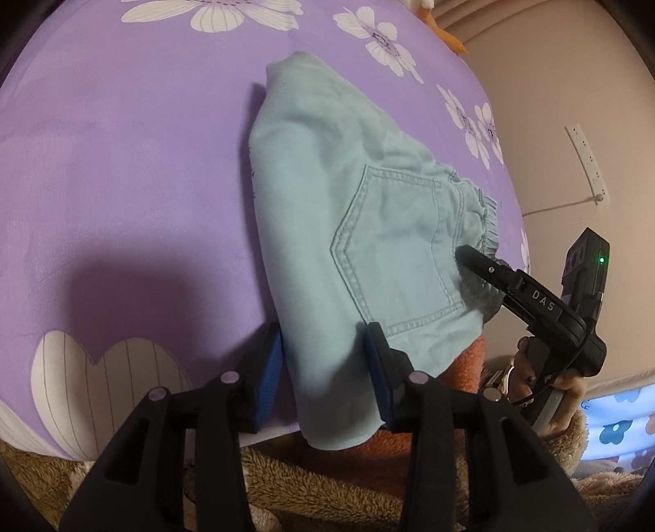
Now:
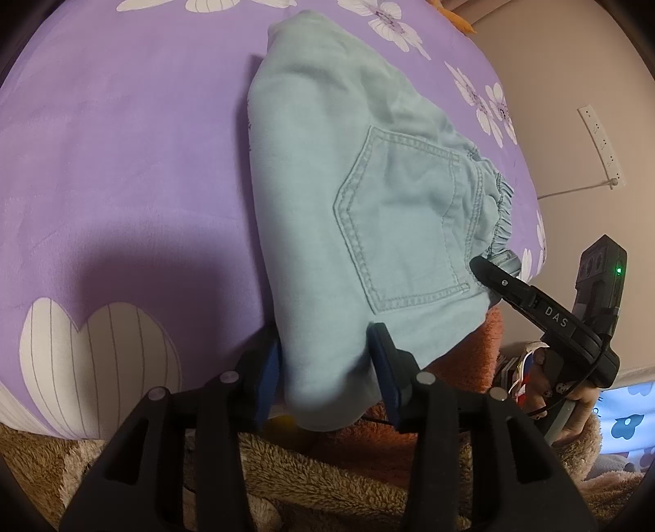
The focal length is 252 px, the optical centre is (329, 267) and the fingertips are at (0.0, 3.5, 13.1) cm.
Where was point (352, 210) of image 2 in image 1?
[349, 250]
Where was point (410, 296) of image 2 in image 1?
[408, 320]
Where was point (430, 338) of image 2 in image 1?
[430, 358]
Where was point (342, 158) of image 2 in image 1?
[337, 202]
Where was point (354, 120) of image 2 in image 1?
[347, 164]
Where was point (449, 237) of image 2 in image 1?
[439, 261]
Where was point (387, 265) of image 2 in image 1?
[384, 296]
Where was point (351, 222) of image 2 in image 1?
[348, 262]
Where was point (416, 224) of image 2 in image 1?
[408, 253]
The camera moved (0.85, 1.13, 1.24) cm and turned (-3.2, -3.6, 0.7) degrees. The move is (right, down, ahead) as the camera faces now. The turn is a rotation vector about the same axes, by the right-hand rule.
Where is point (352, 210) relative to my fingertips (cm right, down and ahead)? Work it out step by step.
In image 1: (349, 250)
Lens distortion: small
With the camera's turn undone = (349, 250) rotated by (3.2, 3.6, -0.7) degrees = (365, 235)
Disparity in y = 235 - 210 = 25 px
Pixels from centre = 235 - 267 = -32 px
Depth = (focal length * move down - pixels from centre * move ahead) / disparity = (252 * 1.13 - (-32) * 1.24) / 25 = (284.76 - (-39.68)) / 25 = 324.44 / 25 = 13.0 cm
Right of the camera = (x - centre x) * depth / focal length = (352 - 329) * 13.0 / 252 = 1.2 cm
Down from the camera = (y - centre y) * depth / focal length = (210 - 267) * 13.0 / 252 = -2.9 cm
Offset = (right, down, depth) - fingertips = (1.2, -2.9, 13.0) - (0.0, 3.5, 13.1) = (1.2, -6.4, -0.1) cm
Between the fingers? no
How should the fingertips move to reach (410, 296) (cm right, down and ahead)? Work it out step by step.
In image 1: (408, 320)
Lens distortion: too large to triangulate
Depth by eye: about 14.6 cm
Right of the camera: about 4.9 cm
Down from the camera: about 1.8 cm
Offset = (right, down, depth) - fingertips = (4.9, 1.8, 14.6) - (0.0, 3.5, 13.1) = (4.9, -1.7, 1.5) cm
Between the fingers? no
